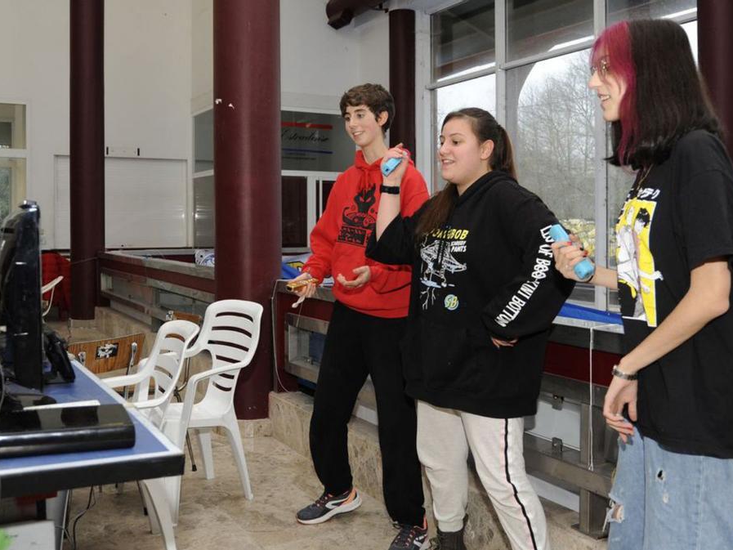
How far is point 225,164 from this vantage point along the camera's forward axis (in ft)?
14.2

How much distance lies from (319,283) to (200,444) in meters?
1.02

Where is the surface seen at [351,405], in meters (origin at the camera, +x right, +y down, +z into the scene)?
(-0.06, 0.49, 2.99)

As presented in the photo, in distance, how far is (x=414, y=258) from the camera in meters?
2.43

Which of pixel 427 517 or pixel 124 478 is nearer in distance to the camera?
pixel 124 478

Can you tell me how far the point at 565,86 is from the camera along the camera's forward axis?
836 centimetres

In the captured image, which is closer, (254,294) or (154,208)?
(254,294)

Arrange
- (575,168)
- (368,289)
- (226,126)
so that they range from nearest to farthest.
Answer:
(368,289) < (226,126) < (575,168)

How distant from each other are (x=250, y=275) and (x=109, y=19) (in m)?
8.40

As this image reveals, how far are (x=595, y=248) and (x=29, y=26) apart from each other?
8044 mm

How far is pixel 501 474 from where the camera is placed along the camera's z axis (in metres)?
2.13

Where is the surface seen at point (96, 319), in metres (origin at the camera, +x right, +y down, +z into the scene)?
(-2.92, 0.48, 8.57)

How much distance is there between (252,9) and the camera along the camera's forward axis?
4.31 metres

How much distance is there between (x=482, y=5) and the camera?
954cm

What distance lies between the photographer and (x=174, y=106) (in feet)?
38.7

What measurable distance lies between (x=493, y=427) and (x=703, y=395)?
78 centimetres

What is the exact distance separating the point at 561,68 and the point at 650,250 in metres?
7.36

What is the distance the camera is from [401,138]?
399 inches

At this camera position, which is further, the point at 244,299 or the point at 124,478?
the point at 244,299

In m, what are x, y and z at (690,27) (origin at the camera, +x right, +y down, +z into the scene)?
(2.80, -2.14, 7.01)

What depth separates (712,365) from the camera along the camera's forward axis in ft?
4.73

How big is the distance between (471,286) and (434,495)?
69cm

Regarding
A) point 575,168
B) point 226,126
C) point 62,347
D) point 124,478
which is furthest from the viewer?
point 575,168
